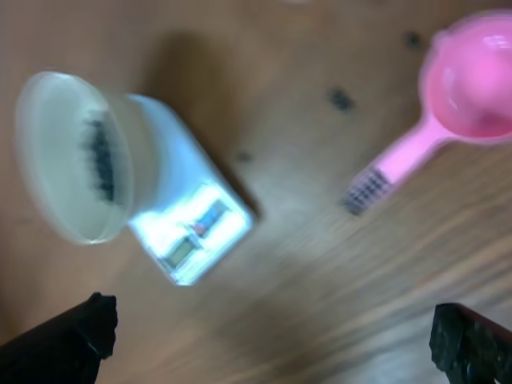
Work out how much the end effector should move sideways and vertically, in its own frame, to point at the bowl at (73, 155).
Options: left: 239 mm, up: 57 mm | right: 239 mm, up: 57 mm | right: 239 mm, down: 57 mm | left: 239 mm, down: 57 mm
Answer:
left: 239 mm, down: 57 mm
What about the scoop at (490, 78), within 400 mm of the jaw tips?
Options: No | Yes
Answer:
Yes
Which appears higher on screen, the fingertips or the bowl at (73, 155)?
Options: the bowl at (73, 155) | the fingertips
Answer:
the bowl at (73, 155)
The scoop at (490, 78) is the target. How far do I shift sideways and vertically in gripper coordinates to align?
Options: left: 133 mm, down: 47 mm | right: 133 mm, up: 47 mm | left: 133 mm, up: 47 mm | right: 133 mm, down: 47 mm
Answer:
right: 133 mm, up: 47 mm
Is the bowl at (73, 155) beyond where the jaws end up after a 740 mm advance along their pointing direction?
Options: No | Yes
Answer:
No
